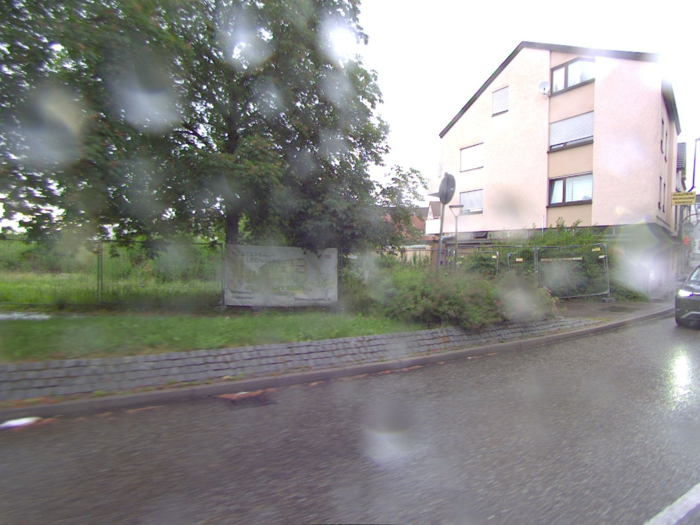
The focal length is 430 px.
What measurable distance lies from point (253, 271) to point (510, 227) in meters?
16.6

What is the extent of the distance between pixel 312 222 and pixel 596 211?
49.0ft

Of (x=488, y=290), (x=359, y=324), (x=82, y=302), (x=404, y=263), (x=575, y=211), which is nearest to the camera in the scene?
(x=359, y=324)

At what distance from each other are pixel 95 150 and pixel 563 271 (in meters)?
15.7

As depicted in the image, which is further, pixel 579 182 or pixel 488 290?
pixel 579 182

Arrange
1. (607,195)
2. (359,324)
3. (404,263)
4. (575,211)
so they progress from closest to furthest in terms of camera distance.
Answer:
(359,324), (607,195), (575,211), (404,263)

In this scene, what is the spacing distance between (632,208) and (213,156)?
17.4 meters

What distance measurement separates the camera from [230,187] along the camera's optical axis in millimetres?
10214

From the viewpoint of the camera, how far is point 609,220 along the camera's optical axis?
19.2 meters

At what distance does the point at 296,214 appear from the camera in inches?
483

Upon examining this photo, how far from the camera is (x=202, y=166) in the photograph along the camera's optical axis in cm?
1125

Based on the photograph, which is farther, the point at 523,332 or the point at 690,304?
the point at 690,304

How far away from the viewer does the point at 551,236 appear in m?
17.5

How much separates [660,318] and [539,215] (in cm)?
1111

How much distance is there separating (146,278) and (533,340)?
18.5 meters

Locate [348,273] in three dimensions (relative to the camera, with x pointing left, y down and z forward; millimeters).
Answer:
(115, 623, 25008)

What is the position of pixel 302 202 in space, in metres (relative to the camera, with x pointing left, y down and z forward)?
(1.31, -1.59, 11.97)

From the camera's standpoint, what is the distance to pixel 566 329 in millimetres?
9417

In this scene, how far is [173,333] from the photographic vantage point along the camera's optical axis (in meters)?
5.88

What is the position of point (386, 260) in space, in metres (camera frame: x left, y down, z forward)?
(-2.21, -0.13, 26.28)

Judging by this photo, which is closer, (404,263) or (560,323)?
(560,323)

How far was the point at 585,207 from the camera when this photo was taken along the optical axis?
20291 millimetres

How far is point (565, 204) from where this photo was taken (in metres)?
21.2
